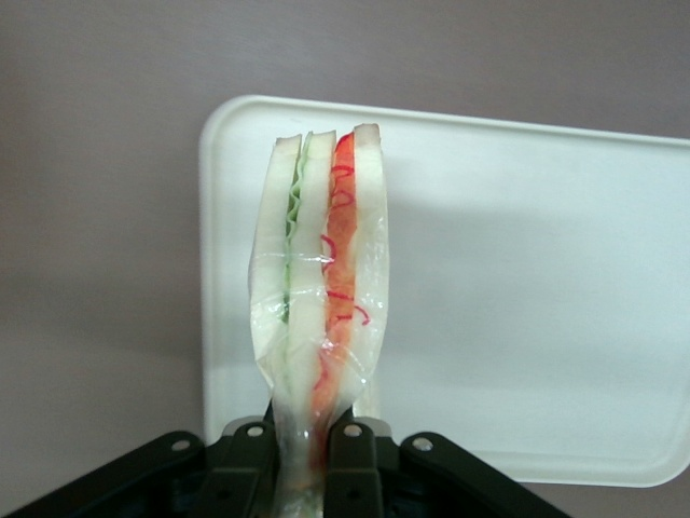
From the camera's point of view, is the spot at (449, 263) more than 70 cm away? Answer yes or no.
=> No.
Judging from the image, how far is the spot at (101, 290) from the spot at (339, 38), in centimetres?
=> 22.5 cm.
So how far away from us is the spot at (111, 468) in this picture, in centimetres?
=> 10.0 cm.
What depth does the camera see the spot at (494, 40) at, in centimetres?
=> 24.4 cm.
